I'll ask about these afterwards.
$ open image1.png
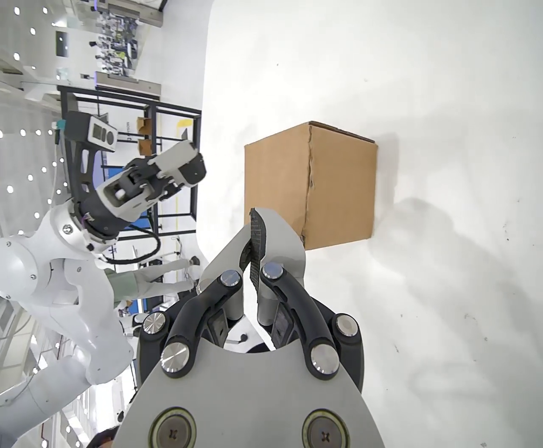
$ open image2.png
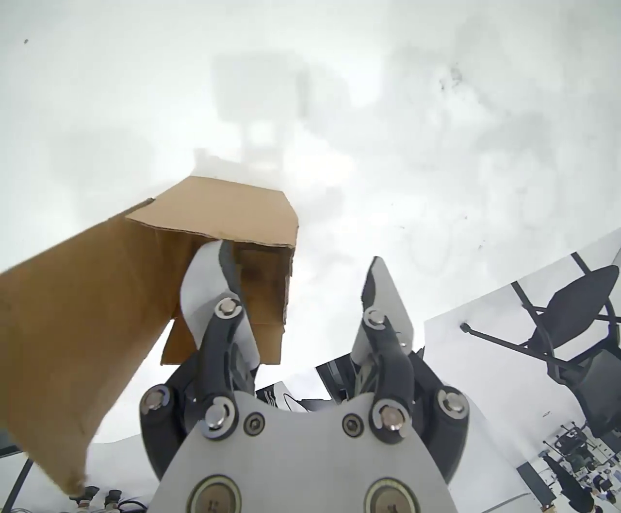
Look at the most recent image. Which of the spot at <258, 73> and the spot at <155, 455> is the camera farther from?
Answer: Looks like the spot at <258, 73>.
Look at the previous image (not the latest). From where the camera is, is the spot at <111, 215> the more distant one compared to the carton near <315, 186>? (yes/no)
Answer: yes
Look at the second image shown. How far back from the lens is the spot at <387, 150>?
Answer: It's 20.8 centimeters away.
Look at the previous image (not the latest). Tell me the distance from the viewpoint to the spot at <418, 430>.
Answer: It's about 15.3 centimeters away.
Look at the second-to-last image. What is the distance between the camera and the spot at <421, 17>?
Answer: About 12.8 centimeters from the camera.
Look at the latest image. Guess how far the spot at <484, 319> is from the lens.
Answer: Around 141.9 centimeters.
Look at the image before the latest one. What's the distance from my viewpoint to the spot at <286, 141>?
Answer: Approximately 14.0 centimeters.
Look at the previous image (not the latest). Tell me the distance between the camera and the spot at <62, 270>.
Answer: Maybe 25.2 centimeters.
